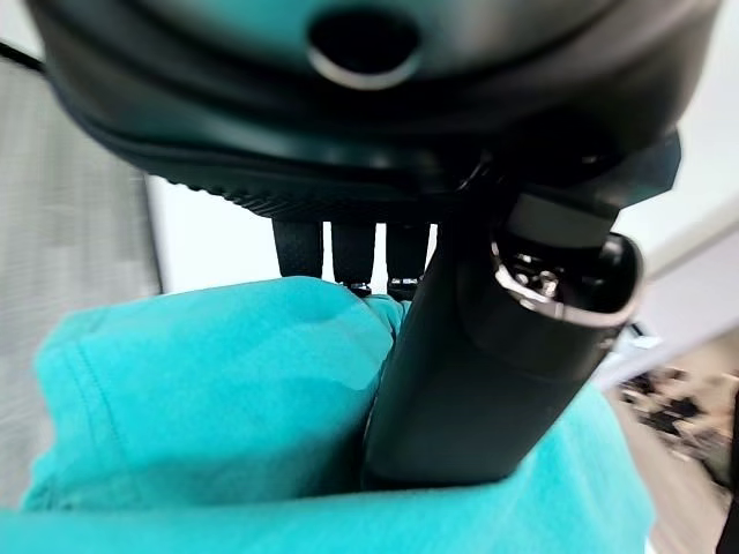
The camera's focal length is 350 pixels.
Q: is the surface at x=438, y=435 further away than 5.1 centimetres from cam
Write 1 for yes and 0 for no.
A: 1
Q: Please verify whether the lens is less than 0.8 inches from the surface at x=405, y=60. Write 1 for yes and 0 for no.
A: 0
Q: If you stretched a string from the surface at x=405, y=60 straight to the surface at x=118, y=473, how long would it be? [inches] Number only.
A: 3.6
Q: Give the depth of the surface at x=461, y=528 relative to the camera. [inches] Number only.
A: 2.7
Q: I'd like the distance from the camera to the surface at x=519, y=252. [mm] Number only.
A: 60
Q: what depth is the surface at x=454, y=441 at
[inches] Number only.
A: 2.8
